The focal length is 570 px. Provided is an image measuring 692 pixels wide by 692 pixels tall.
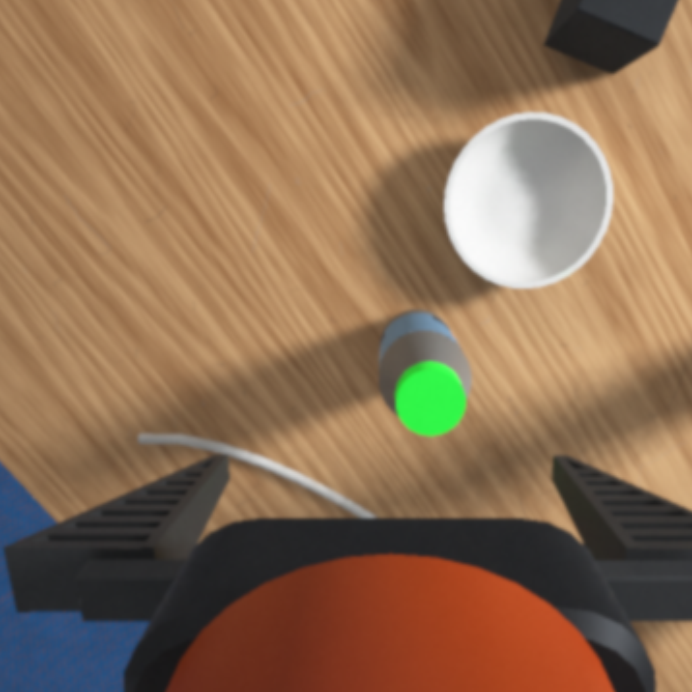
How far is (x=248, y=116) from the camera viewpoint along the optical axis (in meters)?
0.333

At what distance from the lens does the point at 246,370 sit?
0.365 metres

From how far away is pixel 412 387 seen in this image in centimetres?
24.1

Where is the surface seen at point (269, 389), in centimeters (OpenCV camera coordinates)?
(-4.7, 2.8, 36.7)

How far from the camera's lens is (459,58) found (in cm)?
31.8

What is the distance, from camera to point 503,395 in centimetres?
35.8

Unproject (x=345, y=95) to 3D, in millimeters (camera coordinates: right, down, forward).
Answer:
(1, -140, 326)

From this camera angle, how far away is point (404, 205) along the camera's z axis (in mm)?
337

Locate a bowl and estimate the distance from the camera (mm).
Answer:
[528, 200], 327 mm

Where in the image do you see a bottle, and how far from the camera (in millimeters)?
(426,377), 240 millimeters

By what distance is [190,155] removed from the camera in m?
0.339

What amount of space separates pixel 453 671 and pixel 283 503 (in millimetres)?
346

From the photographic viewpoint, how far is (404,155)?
33.1 cm
